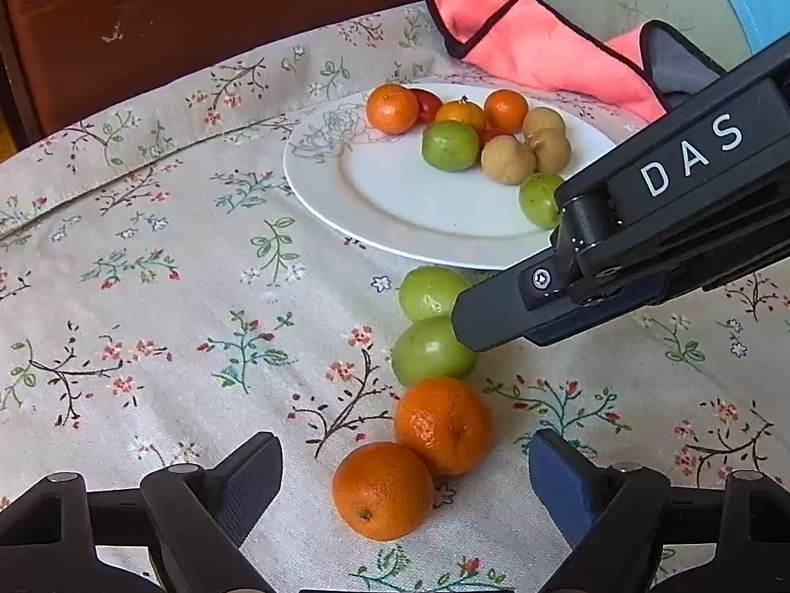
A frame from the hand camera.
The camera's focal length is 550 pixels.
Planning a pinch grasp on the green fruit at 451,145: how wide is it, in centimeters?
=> 3.2 centimeters wide.
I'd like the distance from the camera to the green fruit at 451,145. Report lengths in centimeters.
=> Looks like 29.2 centimeters.
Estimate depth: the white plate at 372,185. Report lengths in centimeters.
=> That's 29.3 centimeters.
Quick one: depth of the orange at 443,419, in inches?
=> The orange at 443,419 sits about 6.8 inches away.
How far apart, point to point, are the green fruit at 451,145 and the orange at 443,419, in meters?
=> Looks like 0.173 meters.
